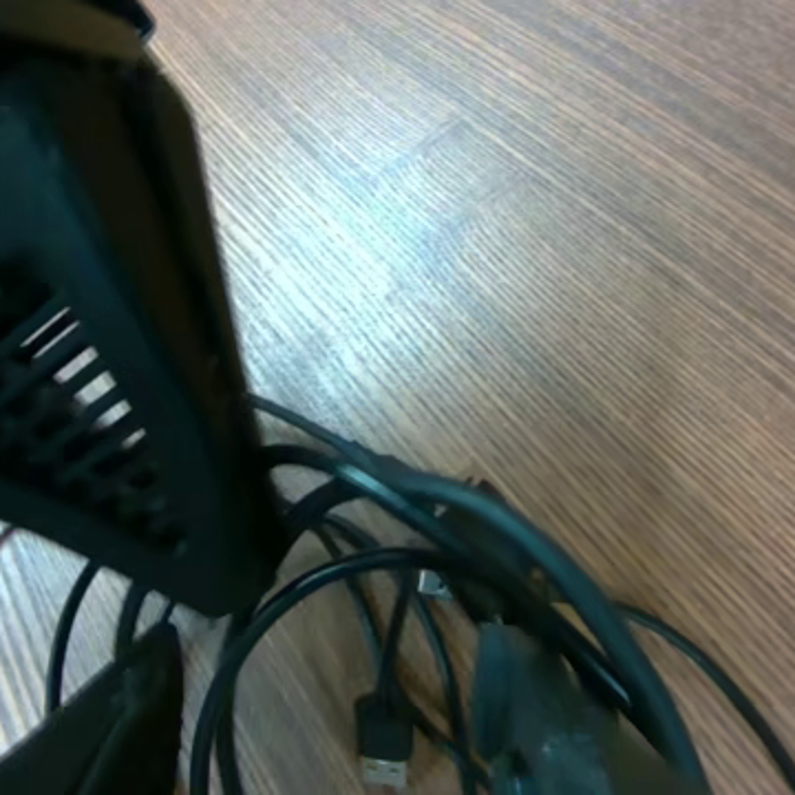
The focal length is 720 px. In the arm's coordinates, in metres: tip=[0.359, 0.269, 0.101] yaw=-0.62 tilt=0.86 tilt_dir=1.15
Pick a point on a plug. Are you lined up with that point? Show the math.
Plug: at (383, 721)
Going straight down, the gripper lands at: (431, 682)
Error right in the picture ≈ -0.012 m
Error up in the picture ≈ -0.010 m
Picture right, in the arm's axes = (cos(yaw), sin(yaw)) = (cos(-0.62), sin(-0.62)) = (0.814, -0.581)
Picture up, in the arm's axes = (-sin(yaw), cos(yaw)) = (0.581, 0.814)
Move = error right · picture right + error up · picture up = -0.012 · (0.814, -0.581) + (-0.010) · (0.581, 0.814) = (-0.016, -0.001) m
New position = tip + move = (0.359, 0.269) + (-0.016, -0.001) = (0.343, 0.268) m
Length of the move = √((-0.016)² + (-0.001)²) = 0.016 m
Lined up (within 0.02 m)? 0.016 < 0.02, so yes
